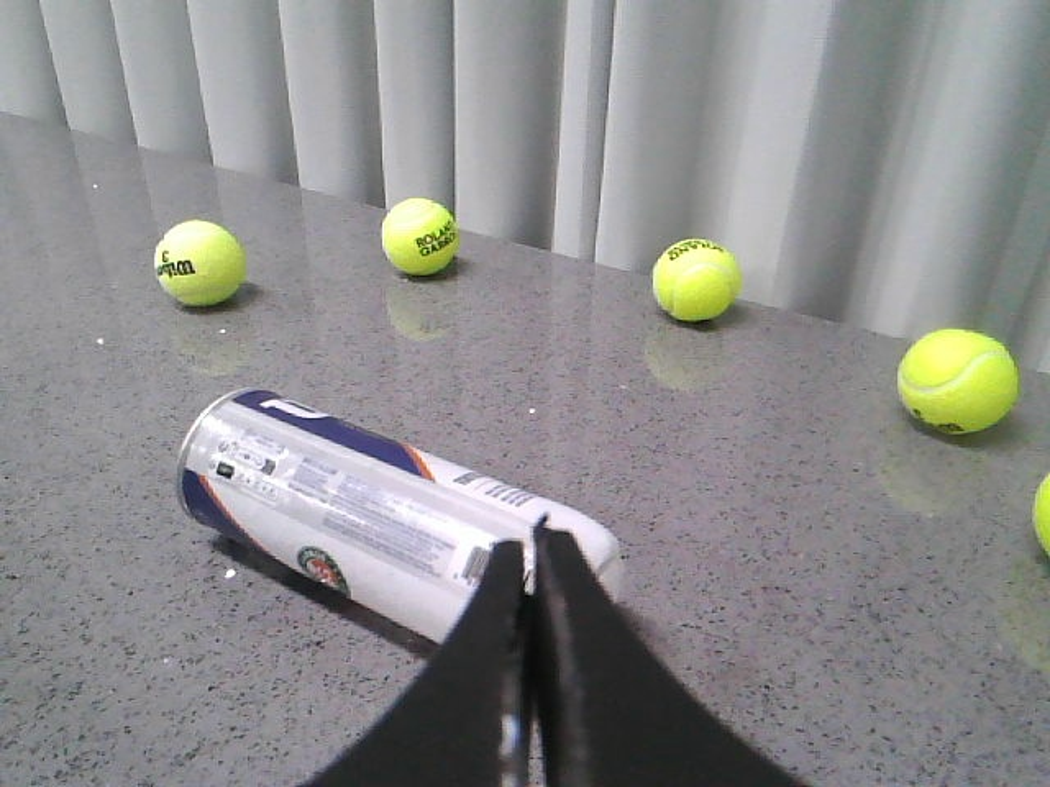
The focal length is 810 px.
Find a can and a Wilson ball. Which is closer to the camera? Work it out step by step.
Can: at (369, 515), depth ≈ 34.1 cm
Wilson ball: at (199, 258), depth ≈ 62.3 cm
Compare the depths: 34.1 < 62.3
Answer: can
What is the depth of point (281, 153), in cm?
96.9
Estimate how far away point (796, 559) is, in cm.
42.1
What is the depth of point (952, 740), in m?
0.332
